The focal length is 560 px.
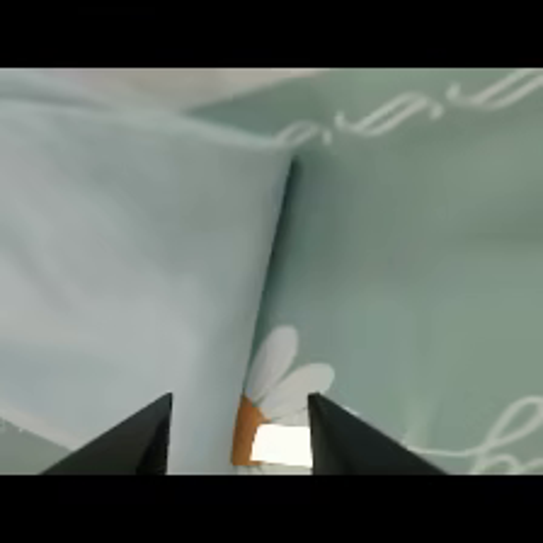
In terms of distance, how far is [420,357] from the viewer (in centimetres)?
19.6

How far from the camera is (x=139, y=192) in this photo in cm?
23.0

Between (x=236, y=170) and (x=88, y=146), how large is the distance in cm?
7.3

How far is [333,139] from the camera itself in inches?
7.27

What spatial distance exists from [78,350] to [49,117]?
11.5cm

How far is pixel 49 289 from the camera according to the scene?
0.283m

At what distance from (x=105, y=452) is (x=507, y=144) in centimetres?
14.0

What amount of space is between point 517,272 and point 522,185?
0.027 meters

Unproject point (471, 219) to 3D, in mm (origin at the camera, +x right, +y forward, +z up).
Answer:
(73, 171, 25)

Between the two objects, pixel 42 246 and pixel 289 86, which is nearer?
pixel 289 86

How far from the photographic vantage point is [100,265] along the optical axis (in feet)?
0.847

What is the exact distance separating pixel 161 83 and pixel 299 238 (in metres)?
0.078

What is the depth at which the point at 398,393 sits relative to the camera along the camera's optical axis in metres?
0.204

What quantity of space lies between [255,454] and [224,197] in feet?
0.383

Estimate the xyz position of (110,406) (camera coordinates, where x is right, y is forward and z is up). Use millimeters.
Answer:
(-66, 290, -55)

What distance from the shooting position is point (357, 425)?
0.165 metres

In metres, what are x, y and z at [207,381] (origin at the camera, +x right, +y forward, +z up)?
(-0.013, 0.250, -0.036)

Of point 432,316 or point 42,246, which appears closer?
point 432,316

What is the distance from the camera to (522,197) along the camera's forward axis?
161 millimetres

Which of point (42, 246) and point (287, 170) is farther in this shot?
point (42, 246)

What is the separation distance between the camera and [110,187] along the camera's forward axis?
0.238 metres
